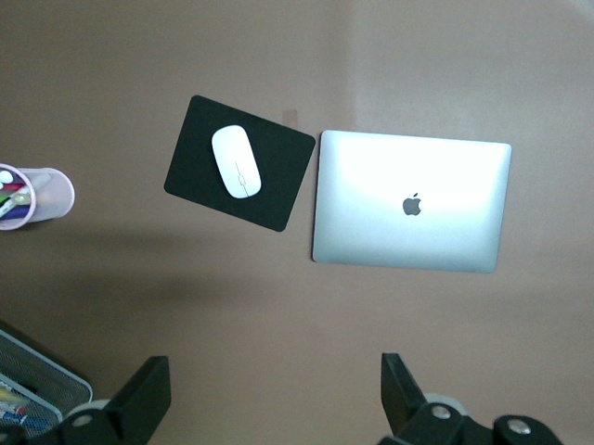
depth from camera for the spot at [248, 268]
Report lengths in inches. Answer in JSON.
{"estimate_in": 23}
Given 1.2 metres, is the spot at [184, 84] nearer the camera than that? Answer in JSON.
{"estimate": true}
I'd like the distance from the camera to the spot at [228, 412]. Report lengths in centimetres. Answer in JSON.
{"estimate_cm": 63}
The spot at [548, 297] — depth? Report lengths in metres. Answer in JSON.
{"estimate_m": 0.60}
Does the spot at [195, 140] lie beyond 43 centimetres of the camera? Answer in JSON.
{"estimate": true}
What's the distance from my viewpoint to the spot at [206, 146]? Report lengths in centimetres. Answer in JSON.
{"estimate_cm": 57}
